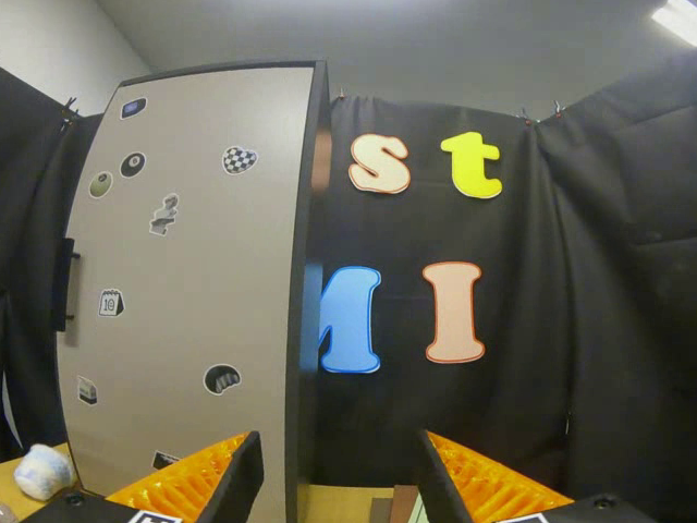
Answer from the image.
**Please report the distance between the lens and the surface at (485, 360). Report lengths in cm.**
about 83.8 cm

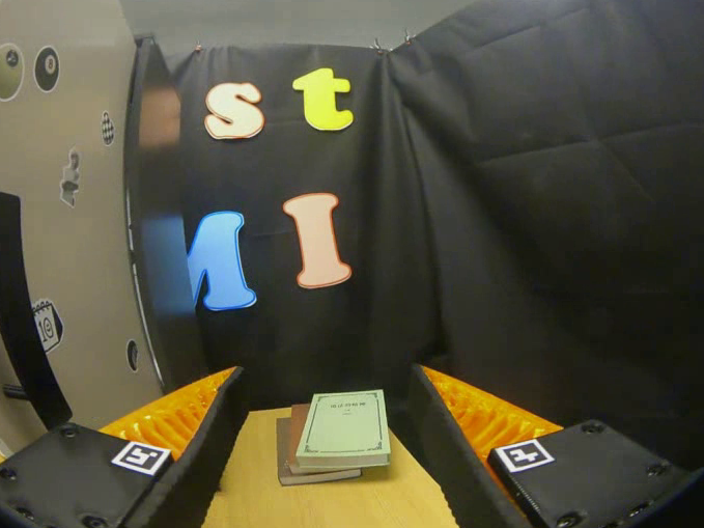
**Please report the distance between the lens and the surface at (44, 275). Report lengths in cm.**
about 17.3 cm

